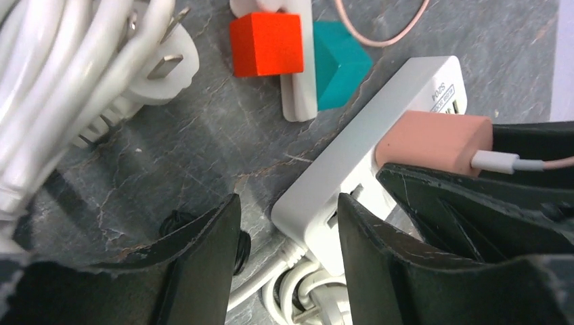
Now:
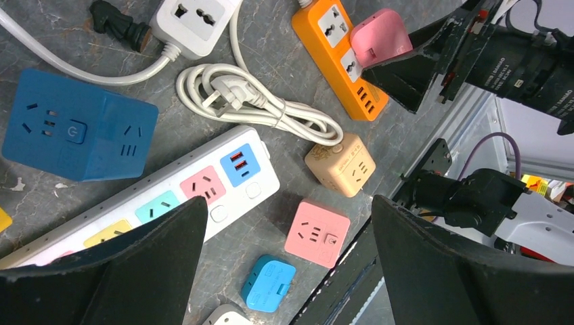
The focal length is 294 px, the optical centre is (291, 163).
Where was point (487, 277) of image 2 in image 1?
on the gripper
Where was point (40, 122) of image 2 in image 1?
out of view
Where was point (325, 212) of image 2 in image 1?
out of view
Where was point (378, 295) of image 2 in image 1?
out of view
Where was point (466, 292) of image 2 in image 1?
on the gripper
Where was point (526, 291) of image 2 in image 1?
on the gripper
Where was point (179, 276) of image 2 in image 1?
on the gripper
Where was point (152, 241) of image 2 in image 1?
on the gripper
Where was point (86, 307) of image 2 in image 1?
on the gripper
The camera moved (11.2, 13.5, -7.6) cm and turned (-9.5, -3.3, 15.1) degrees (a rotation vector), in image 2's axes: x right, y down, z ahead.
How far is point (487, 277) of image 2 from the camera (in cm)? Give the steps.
Match in image 1: it moves with the camera, so can't triangulate
Depth by eye ~ 6.1 cm
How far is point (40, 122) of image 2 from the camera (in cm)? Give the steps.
Match in image 1: out of view, so can't triangulate
Depth by eye ~ 17.7 cm
